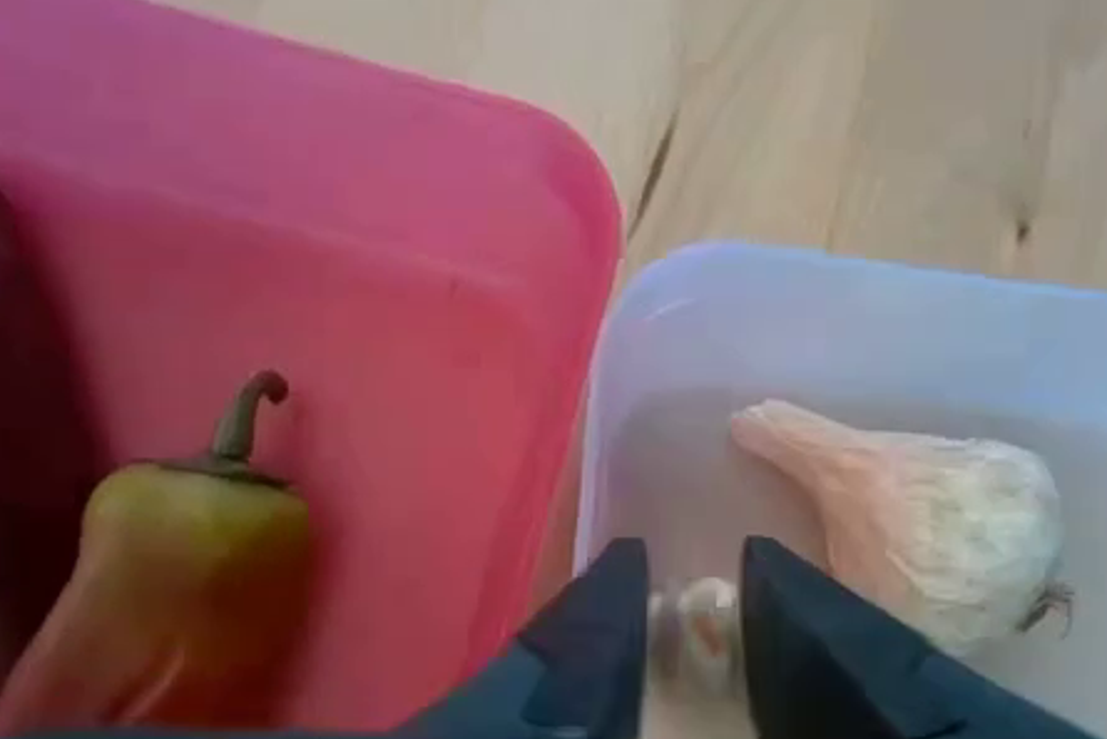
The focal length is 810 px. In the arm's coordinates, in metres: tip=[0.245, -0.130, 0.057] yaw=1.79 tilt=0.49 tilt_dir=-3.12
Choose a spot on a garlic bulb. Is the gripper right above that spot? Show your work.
Garlic bulb: pixel (939, 506)
Where the gripper would land: (610, 565)
Error right in the picture: about 0.049 m
Error up in the picture: about 0.010 m
Picture right, in the arm's axes = (cos(yaw), sin(yaw)) = (cos(1.79), sin(1.79)) = (-0.217, 0.976)
Picture up, in the arm's axes = (-sin(yaw), cos(yaw)) = (-0.976, -0.217)
Move = error right * picture right + error up * picture up = 0.049 * (-0.217, 0.976) + 0.010 * (-0.976, -0.217) = (-0.020, 0.046) m
Target = tip + move = (0.245, -0.130) + (-0.020, 0.046) = (0.225, -0.084) m
Distance to move = sqrt((-0.020)^2 + 0.046^2) = 0.050 m
Lined up (within 0.02 m)? 0.050 >= 0.02, so no
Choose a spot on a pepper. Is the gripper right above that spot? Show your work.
Pepper: pixel (165, 640)
Where the gripper would land: (610, 565)
Error right in the picture: about -0.081 m
Error up in the picture: about -0.012 m
Picture right, in the arm's axes = (cos(yaw), sin(yaw)) = (cos(1.79), sin(1.79)) = (-0.217, 0.976)
Picture up, in the arm's axes = (-sin(yaw), cos(yaw)) = (-0.976, -0.217)
Move = error right * picture right + error up * picture up = -0.081 * (-0.217, 0.976) + (-0.012) * (-0.976, -0.217) = (0.029, -0.076) m
Target = tip + move = (0.245, -0.130) + (0.029, -0.076) = (0.274, -0.206) m
Distance to move = sqrt(0.029^2 + (-0.076)^2) = 0.081 m
Lined up (within 0.02 m)? 0.081 >= 0.02, so no
